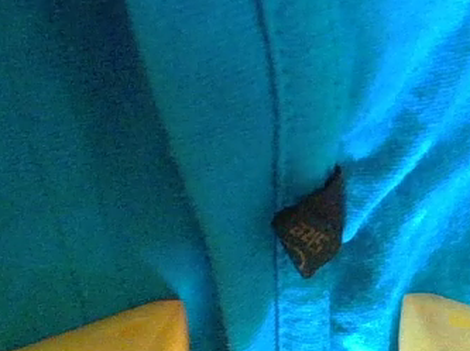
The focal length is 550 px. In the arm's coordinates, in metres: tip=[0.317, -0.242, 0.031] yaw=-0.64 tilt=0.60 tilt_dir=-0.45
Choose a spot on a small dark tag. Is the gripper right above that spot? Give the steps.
Small dark tag: at (311, 227)
Where the gripper would land: (281, 312)
Error right in the picture: about 0.002 m
Error up in the picture: about 0.019 m
Picture right, in the arm's axes = (cos(yaw), sin(yaw)) = (cos(-0.64), sin(-0.64)) = (0.802, -0.597)
Picture up, in the arm's axes = (-sin(yaw), cos(yaw)) = (0.597, 0.802)
Move = error right * picture right + error up * picture up = 0.002 * (0.802, -0.597) + 0.019 * (0.597, 0.802) = (0.013, 0.014) m
Target = tip + move = (0.317, -0.242) + (0.013, 0.014) = (0.330, -0.228) m
Distance to move = sqrt(0.013^2 + 0.014^2) = 0.019 m
Lined up (within 0.02 m)? 0.019 < 0.02, so yes
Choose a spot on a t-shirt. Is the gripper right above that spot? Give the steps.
T-shirt: at (463, 68)
Where the gripper would land: (281, 312)
Error right in the picture: about 0.035 m
Error up in the picture: about 0.040 m
Picture right, in the arm's axes = (cos(yaw), sin(yaw)) = (cos(-0.64), sin(-0.64)) = (0.802, -0.597)
Picture up, in the arm's axes = (-sin(yaw), cos(yaw)) = (0.597, 0.802)
Move = error right * picture right + error up * picture up = 0.035 * (0.802, -0.597) + 0.040 * (0.597, 0.802) = (0.052, 0.011) m
Target = tip + move = (0.317, -0.242) + (0.052, 0.011) = (0.369, -0.231) m
Distance to move = sqrt(0.052^2 + 0.011^2) = 0.053 m
Lined up (within 0.02 m)? 0.053 >= 0.02, so no
